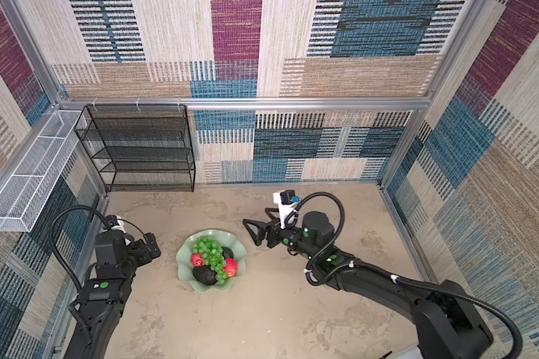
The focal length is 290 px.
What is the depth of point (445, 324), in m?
0.448
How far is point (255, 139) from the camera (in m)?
1.117
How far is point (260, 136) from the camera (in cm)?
110.4
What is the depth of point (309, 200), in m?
0.701
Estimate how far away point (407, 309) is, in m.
0.492
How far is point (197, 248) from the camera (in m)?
0.947
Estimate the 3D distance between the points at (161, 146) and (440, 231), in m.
1.010
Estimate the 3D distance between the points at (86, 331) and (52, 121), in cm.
70.3
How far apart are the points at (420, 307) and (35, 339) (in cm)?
96.4
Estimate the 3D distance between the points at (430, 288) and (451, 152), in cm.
60.8
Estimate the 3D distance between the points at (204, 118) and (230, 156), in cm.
19.7
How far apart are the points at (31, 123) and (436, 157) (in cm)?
125.0
